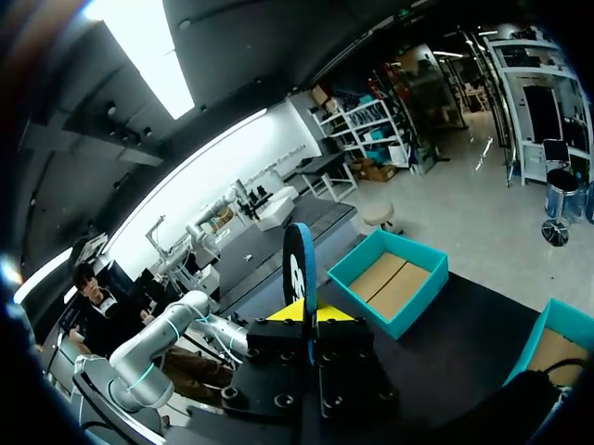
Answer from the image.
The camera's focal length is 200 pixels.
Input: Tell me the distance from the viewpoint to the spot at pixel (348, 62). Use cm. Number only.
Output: 286.8
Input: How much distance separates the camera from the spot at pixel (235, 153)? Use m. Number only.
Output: 4.107
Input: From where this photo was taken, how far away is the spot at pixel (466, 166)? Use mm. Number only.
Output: 2257
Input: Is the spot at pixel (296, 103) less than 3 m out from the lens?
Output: No
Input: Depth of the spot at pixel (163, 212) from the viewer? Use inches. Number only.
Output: 147.2
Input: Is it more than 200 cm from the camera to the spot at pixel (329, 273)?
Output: No
